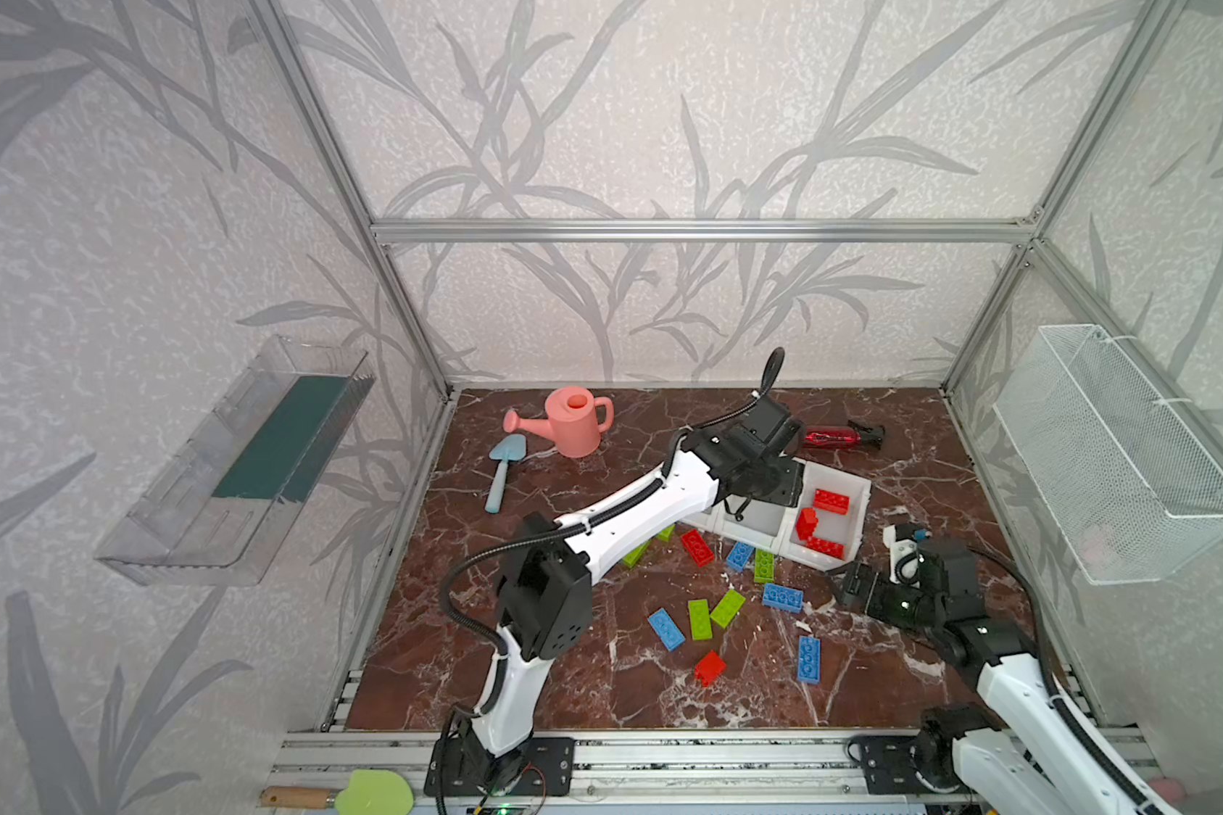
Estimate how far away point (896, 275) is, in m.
1.062
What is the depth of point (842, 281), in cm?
107.0
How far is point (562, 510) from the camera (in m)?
1.025
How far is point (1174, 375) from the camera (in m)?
0.726
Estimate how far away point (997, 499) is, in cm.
109.2
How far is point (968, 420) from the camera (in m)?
1.221
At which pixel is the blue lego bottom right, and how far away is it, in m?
(810, 651), 0.836 m
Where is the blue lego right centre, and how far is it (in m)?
(773, 596), 0.899 m
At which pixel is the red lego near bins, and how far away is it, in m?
(694, 543), 0.957 m
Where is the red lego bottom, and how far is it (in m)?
(711, 665), 0.821 m
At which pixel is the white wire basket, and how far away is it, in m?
(1132, 489), 0.642 m
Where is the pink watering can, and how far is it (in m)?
(570, 410), 1.036 m
